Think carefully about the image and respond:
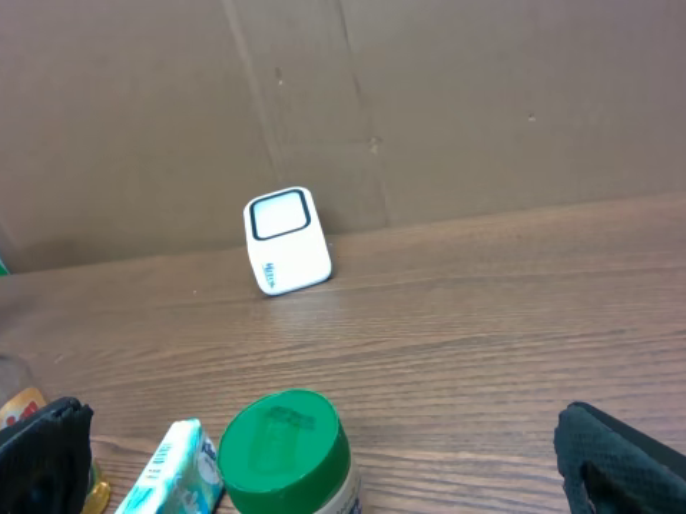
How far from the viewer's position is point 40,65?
683 millimetres

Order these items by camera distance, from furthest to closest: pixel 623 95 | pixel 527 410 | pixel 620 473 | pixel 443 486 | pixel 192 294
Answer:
pixel 192 294 → pixel 623 95 → pixel 527 410 → pixel 443 486 → pixel 620 473

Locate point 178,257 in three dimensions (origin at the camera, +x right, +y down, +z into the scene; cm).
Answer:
(-27.1, 0.0, 76.0)

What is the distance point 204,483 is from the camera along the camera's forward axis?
294 mm

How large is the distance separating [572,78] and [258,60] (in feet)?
1.229

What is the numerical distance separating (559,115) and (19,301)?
33.52 inches

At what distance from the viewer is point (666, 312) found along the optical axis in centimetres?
36.7

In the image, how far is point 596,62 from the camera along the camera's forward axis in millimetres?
500

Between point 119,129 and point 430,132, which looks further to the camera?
point 119,129

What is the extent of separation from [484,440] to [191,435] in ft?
0.624

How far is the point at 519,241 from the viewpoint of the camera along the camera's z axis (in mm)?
527

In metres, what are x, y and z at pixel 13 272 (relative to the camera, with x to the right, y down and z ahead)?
(-0.670, 0.032, 0.926)

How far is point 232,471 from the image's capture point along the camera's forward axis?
0.728ft

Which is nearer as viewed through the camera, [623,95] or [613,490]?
[613,490]

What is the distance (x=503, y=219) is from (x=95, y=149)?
62.9cm

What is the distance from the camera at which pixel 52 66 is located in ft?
2.227

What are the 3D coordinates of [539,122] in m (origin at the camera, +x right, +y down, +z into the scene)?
(0.229, -0.157, 0.544)

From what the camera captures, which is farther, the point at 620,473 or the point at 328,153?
the point at 328,153

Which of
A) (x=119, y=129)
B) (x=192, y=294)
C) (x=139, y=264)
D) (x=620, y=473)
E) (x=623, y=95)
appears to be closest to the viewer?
(x=620, y=473)

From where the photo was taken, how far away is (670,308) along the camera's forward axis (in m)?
0.371

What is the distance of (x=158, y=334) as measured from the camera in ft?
1.765

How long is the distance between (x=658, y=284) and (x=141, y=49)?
667mm

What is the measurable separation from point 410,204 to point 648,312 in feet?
1.069
